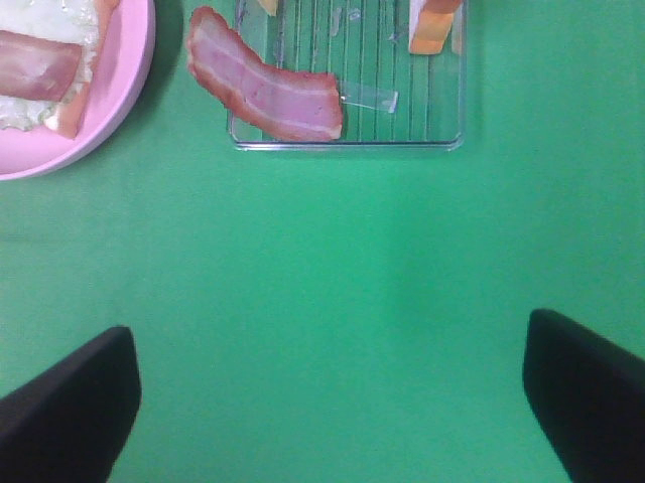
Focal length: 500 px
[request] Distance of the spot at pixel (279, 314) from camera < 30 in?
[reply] yes
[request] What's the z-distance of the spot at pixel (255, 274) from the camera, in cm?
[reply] 32.6 cm
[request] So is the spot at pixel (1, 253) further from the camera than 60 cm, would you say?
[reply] no
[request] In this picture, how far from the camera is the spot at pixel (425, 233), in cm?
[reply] 31.3 cm
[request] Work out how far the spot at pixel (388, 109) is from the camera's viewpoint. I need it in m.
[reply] 0.322 m
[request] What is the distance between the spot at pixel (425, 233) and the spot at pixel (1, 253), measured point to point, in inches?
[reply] 11.4 in
